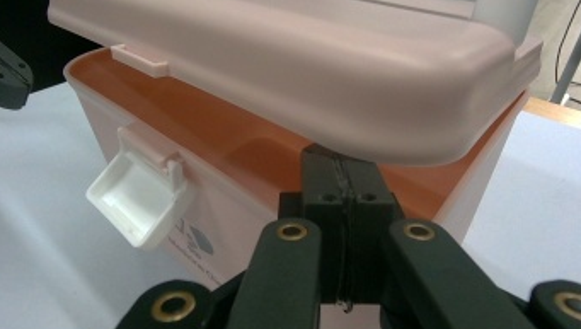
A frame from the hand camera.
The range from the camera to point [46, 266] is 26.0 cm.
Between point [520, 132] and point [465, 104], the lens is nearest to point [465, 104].
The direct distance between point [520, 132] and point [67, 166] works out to 43.8 cm.
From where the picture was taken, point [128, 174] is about 16.6 cm away.
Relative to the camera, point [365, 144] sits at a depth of 7.5 cm.
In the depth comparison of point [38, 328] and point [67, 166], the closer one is point [38, 328].
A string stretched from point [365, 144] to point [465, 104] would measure 2.1 cm.
